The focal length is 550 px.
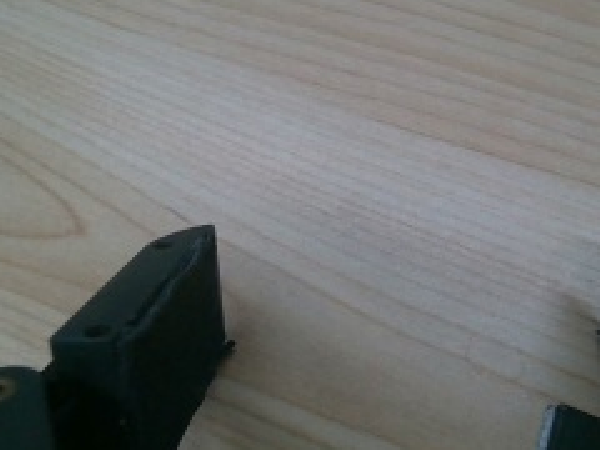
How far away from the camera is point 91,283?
0.385ft

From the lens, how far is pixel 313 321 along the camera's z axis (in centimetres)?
10.8

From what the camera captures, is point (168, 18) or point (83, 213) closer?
point (83, 213)

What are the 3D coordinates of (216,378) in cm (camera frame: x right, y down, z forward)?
(-1.5, 2.9, 10.5)

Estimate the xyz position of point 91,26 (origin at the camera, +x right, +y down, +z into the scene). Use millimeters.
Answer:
(-57, -55, 156)

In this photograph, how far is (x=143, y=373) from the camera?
6.5 cm

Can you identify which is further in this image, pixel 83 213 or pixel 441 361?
pixel 83 213

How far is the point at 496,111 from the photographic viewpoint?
0.128m

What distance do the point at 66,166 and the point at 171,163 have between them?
0.080 ft

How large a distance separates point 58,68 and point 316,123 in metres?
0.071

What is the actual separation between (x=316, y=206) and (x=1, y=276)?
0.218 feet

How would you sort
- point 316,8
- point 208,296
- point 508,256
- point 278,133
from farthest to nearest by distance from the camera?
point 316,8 > point 278,133 > point 508,256 > point 208,296

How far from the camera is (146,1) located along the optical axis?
0.160m

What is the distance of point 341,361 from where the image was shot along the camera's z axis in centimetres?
10.3

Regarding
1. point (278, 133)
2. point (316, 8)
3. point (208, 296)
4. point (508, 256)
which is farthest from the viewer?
point (316, 8)

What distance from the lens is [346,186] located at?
122 mm

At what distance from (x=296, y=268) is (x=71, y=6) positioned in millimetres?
107

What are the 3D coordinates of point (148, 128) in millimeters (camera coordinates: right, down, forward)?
(-36, -23, 136)

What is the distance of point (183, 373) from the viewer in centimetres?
7.5

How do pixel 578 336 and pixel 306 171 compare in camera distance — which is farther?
pixel 306 171

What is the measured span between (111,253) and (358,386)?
0.059 metres

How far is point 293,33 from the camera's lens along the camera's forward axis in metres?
0.148

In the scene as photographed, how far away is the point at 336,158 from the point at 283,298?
36 mm
